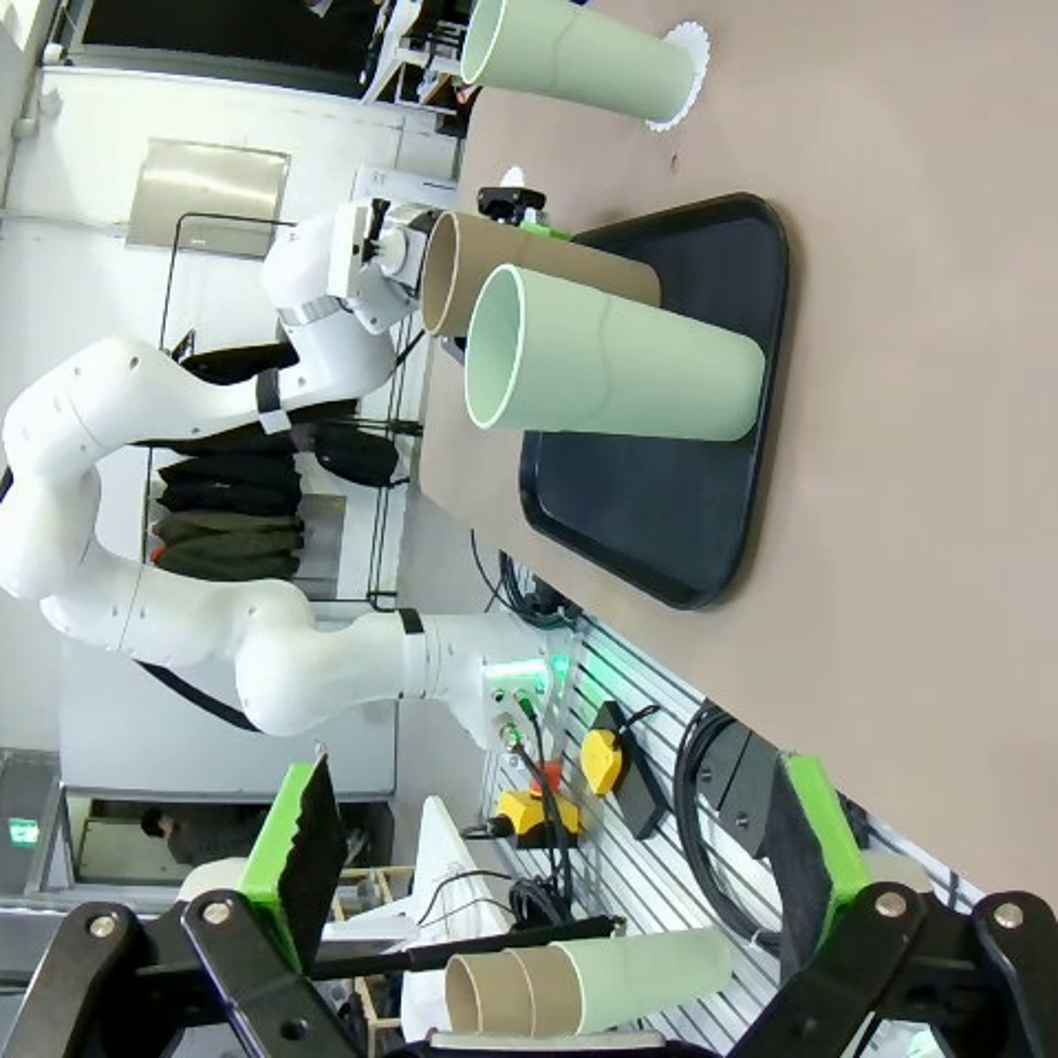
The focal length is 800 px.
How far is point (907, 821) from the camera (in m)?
0.33
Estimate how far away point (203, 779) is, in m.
3.93
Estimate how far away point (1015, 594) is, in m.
0.29
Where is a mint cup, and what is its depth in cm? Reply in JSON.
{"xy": [569, 358], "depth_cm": 38.5}
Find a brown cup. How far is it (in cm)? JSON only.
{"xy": [468, 247], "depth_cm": 48.8}
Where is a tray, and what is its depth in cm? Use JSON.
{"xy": [653, 508], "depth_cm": 55.7}
